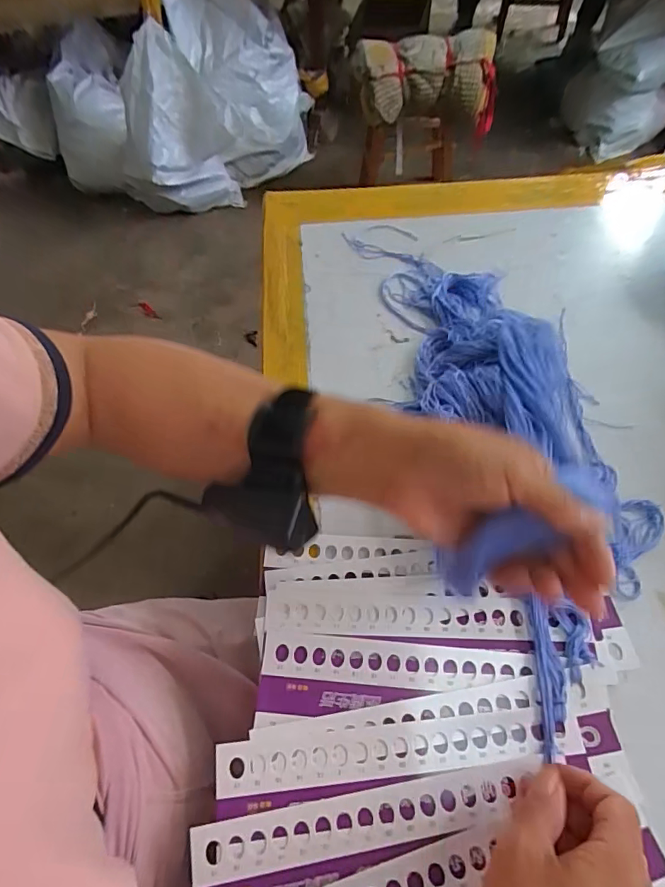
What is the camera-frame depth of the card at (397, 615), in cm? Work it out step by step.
Edge pixels: (264, 613), (526, 620)
True size across the view ≈ 19.7 cm
Size in pixels = √((526 − 264)² + (620 − 613)²) = 262 px
Focal length ≈ 480 px
Depth = focal length × true size ÷ size in pixels = 480 × 19.7 ÷ 262 = 36.1 cm
